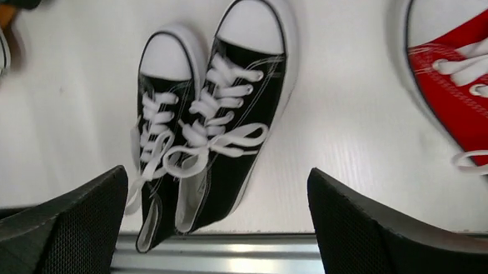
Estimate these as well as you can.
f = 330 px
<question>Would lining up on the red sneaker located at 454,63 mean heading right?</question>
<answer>Yes.</answer>
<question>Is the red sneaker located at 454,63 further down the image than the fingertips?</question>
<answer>No.</answer>
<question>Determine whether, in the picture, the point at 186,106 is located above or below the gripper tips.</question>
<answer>Above.</answer>
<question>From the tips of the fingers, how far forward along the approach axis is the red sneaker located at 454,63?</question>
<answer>11.6 centimeters.</answer>
